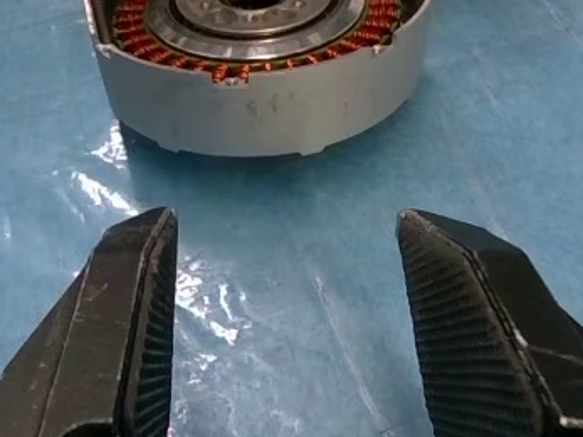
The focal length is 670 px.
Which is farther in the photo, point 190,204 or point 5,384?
point 190,204

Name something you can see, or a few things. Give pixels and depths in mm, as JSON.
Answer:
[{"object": "motor housing", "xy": [259, 59], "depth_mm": 154}]

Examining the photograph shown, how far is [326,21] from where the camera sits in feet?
0.54

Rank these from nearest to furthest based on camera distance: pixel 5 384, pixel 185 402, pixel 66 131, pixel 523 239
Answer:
pixel 5 384, pixel 185 402, pixel 523 239, pixel 66 131

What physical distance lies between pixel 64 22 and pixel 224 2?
0.261 feet

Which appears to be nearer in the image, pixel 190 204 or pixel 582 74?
pixel 190 204

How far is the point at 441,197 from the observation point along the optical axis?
0.17 meters

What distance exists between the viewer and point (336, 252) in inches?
6.57

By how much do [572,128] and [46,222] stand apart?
0.470ft

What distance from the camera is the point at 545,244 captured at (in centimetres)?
16.6

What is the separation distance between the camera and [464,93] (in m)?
0.20

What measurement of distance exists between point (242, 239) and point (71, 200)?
0.05 metres

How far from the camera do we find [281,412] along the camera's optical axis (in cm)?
14.3

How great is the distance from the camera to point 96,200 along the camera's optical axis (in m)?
0.18

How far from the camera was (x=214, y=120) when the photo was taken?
151mm

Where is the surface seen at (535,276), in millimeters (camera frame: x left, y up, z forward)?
(-28, -7, 82)

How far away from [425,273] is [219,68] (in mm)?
75

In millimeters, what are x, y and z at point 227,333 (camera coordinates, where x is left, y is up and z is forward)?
(15, -26, 154)
